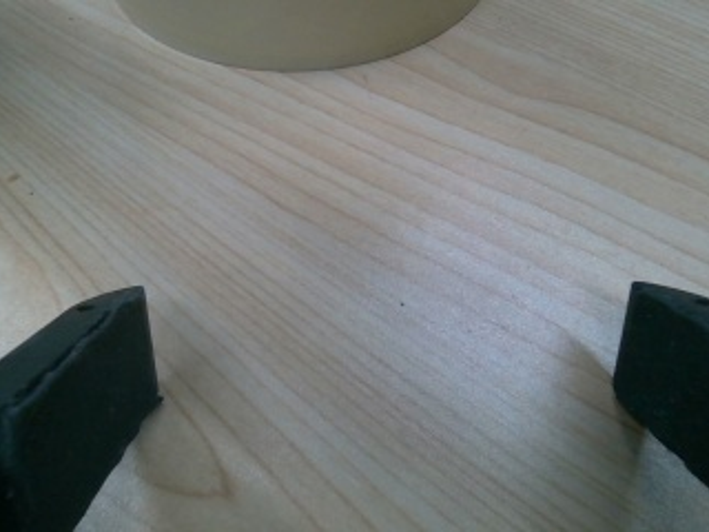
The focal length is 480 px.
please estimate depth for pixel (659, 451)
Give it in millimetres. ~93 millimeters.
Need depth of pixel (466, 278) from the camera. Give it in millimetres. ~109 millimeters.
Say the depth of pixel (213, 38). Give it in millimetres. ~132 millimeters.
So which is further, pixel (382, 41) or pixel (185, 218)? Pixel (382, 41).
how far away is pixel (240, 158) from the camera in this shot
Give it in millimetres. ~123 millimeters.
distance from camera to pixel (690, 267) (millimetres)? ~111 millimeters.
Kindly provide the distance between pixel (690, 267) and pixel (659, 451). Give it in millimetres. ~44 millimeters.
